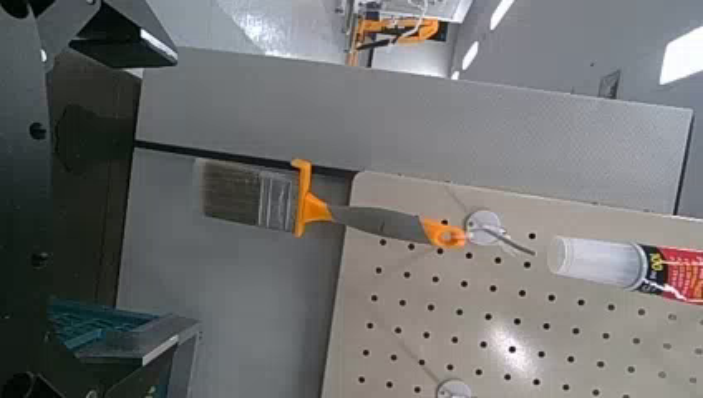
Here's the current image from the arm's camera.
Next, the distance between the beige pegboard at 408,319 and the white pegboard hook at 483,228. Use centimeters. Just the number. 11.8
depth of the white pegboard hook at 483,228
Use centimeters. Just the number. 34.8
